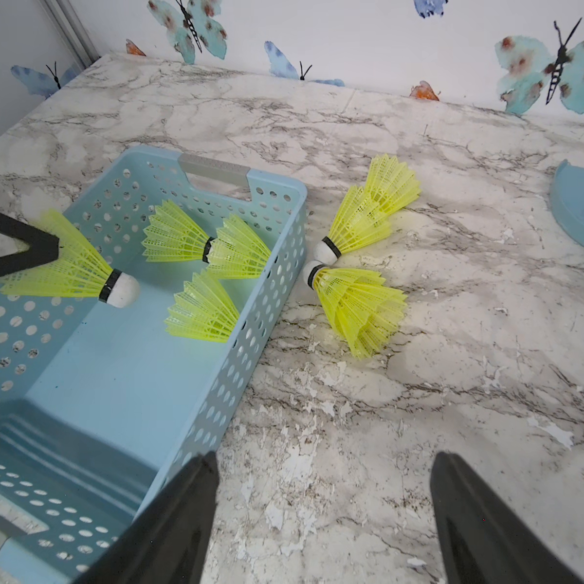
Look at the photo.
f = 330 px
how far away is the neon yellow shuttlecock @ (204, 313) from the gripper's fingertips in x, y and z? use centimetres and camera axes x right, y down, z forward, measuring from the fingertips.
(-9.5, -3.2, 18.5)
